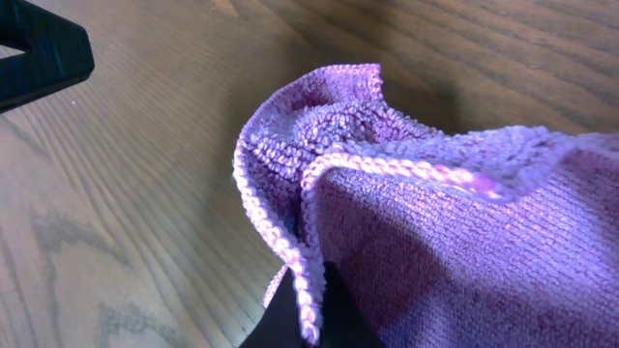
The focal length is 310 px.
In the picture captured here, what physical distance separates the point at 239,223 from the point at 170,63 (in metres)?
0.151

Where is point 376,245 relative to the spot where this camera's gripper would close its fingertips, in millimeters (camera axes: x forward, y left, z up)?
(36, -29, 5)

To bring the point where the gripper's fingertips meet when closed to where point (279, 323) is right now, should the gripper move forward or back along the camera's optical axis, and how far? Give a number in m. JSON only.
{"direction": "back", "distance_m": 0.032}

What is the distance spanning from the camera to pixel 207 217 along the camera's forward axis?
18.8cm

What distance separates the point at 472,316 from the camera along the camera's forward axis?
0.119 m

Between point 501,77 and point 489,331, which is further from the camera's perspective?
point 501,77

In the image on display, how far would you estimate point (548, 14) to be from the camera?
0.158m

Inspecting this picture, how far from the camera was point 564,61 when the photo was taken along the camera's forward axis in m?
0.148

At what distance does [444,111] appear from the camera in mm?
160

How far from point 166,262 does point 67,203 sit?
4.44 inches

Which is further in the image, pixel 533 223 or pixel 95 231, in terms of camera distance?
pixel 95 231

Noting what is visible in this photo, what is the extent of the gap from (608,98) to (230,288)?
0.658 ft

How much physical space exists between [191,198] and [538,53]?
0.206 metres

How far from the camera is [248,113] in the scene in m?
0.203

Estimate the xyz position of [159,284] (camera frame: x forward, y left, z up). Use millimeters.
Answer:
(184, 87, -66)

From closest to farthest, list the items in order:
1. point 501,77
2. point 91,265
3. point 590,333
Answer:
point 590,333 → point 501,77 → point 91,265

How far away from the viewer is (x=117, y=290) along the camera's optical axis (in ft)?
0.635

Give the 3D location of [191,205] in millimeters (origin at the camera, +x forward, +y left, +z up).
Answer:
(195, 72, -20)

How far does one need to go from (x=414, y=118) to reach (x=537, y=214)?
0.070 meters

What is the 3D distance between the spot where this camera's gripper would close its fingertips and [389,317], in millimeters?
52

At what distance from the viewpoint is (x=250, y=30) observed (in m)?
0.228

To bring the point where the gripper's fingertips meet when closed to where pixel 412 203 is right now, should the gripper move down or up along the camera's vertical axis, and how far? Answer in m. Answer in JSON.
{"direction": "up", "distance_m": 0.022}

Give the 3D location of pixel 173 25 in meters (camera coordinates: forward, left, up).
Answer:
(0.262, 0.112, 0.124)

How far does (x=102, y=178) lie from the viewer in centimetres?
23.1

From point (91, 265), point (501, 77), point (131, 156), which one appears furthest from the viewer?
point (131, 156)

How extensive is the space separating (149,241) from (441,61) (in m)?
0.203

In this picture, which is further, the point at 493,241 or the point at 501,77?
the point at 501,77
